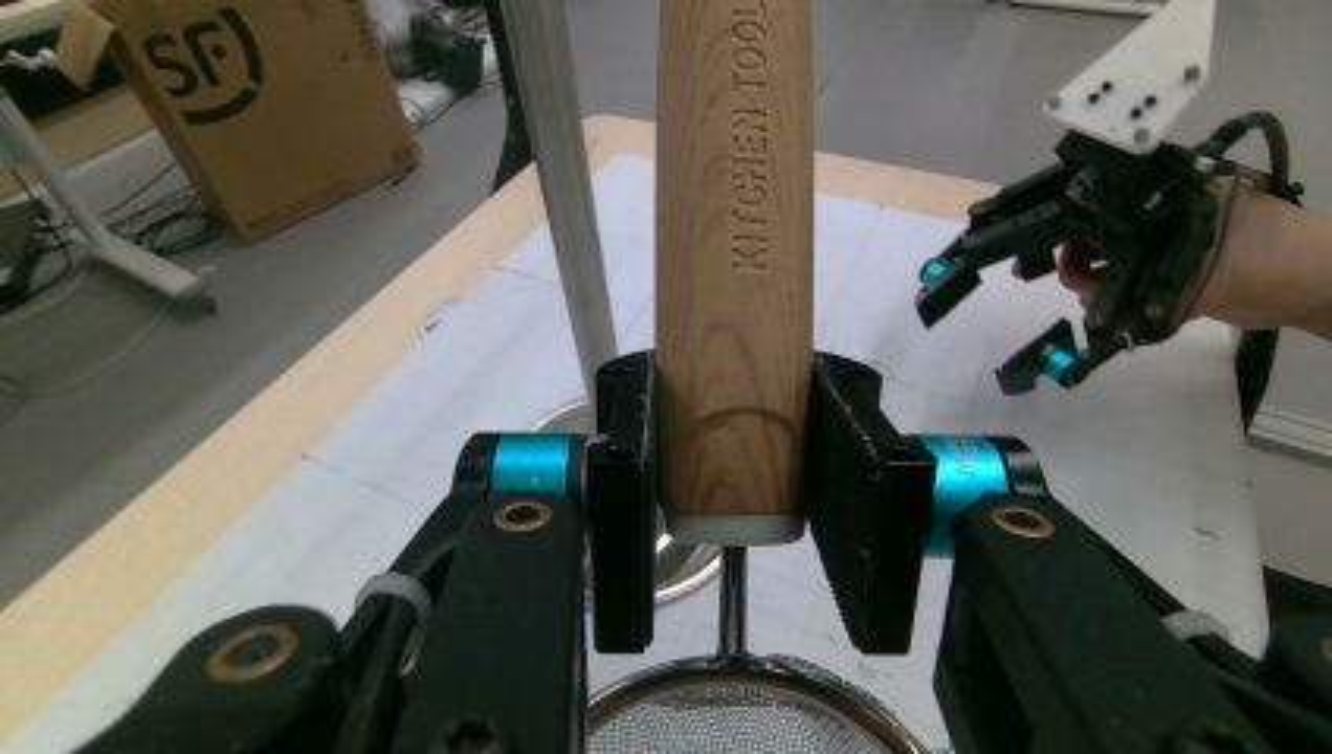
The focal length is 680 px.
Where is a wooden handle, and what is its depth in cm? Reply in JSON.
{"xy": [733, 73], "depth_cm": 8.6}
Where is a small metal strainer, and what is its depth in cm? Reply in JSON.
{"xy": [727, 702], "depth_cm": 8.6}
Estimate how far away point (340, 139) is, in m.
1.71
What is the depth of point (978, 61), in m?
2.27
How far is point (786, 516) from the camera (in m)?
0.09
